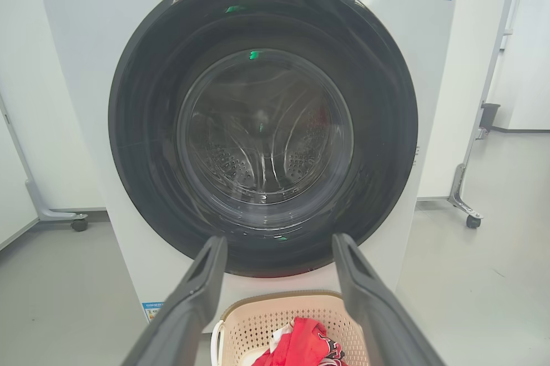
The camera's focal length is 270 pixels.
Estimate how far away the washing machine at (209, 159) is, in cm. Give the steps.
True span ≈ 53.1 cm
Endpoints: (92, 159), (423, 159)
Span in pixels = 423 - 92 = 331 px
Distance = focal length × true span / span in pixels = 270 × 53.1 / 331 = 43.3 cm
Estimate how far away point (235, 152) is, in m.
0.477
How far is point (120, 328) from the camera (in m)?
0.625
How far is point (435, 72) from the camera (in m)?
0.395
